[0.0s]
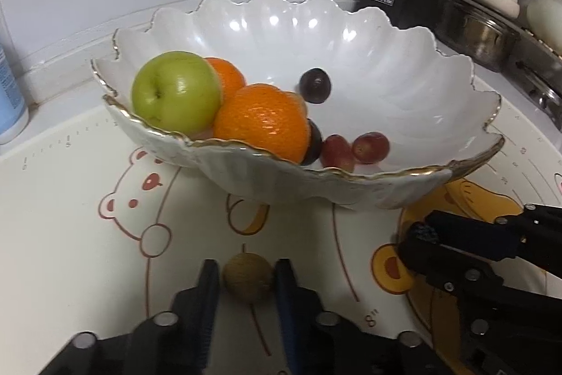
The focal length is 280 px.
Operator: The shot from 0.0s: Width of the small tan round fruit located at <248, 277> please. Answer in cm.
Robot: 2.3 centimeters.
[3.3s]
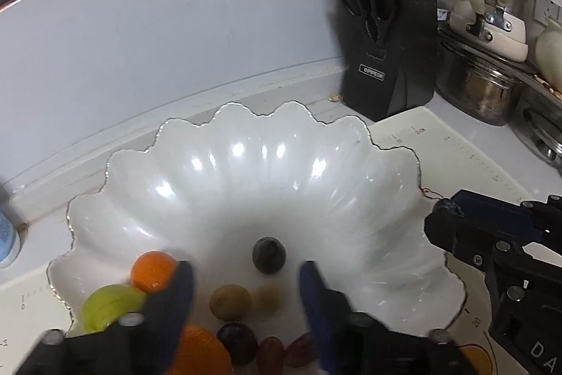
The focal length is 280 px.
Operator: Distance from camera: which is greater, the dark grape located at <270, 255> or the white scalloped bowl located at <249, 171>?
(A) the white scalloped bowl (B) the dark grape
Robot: A
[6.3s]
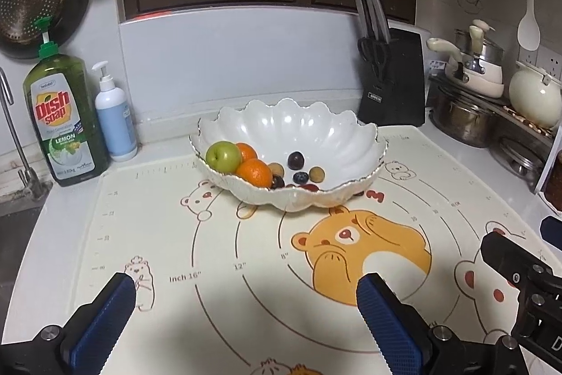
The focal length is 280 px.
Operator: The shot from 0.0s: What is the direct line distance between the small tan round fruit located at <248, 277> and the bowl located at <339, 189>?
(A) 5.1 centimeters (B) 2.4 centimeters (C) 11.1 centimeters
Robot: A
